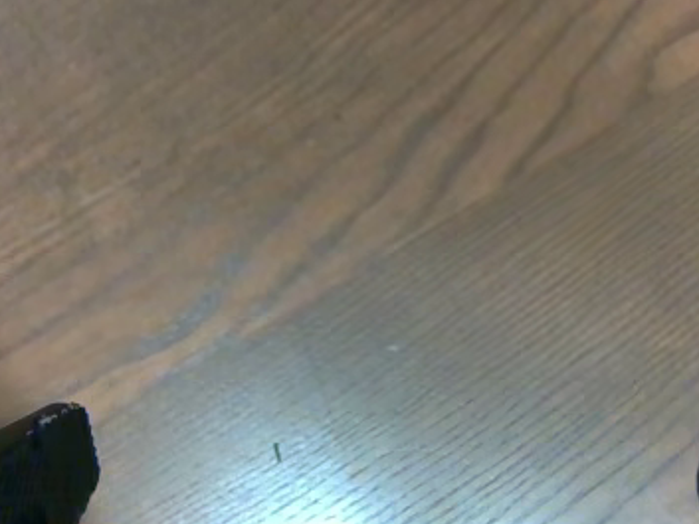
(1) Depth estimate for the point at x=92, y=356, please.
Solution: Close to 29.8cm.
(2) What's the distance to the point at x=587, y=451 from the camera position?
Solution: Around 30.0cm.
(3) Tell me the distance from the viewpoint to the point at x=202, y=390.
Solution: The depth is 29.9cm.
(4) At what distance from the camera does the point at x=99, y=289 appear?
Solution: Depth: 29.5cm.
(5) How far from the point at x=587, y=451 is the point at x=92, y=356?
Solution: Looks like 23.2cm.
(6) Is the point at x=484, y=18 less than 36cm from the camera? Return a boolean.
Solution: true
